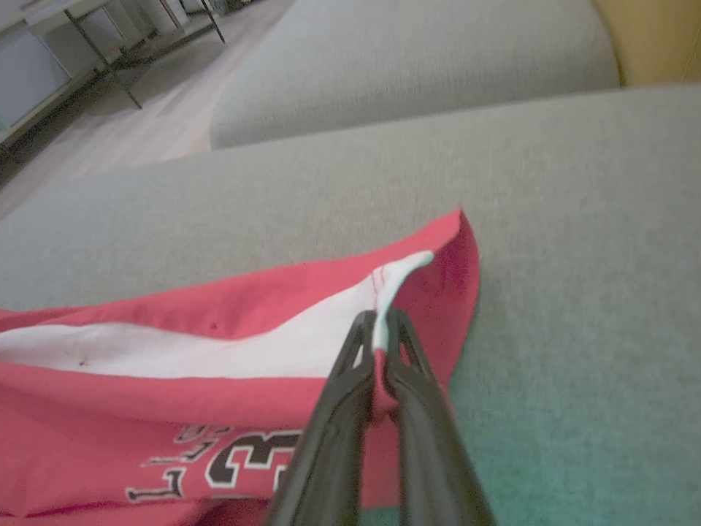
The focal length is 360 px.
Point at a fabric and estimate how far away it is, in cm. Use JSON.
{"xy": [358, 63], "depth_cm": 45.1}
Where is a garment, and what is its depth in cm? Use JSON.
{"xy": [115, 411], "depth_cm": 13.2}
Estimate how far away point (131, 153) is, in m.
1.432
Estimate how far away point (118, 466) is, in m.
0.126
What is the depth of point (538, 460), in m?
0.123
